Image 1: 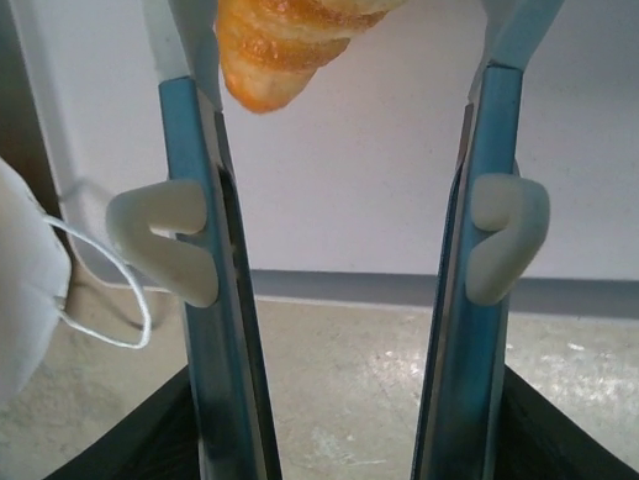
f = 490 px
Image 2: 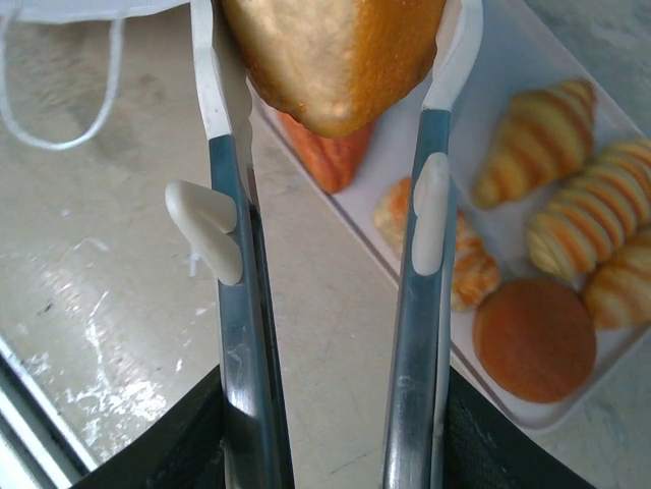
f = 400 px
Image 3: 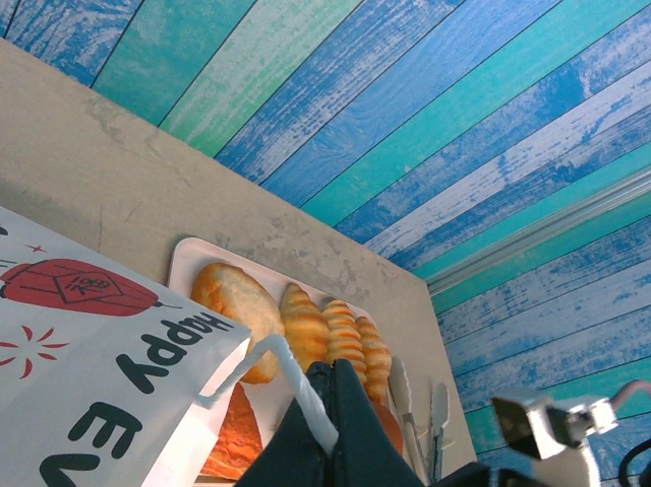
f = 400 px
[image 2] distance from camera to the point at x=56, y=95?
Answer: ~13.2in
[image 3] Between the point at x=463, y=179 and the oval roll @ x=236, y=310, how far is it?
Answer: ~20.7in
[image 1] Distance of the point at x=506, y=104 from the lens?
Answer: ~3.2in
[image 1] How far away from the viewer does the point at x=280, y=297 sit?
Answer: ~9.0in
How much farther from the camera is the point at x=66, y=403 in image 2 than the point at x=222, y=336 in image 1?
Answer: 8.8in
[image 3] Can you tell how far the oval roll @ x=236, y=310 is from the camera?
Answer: ~16.8in
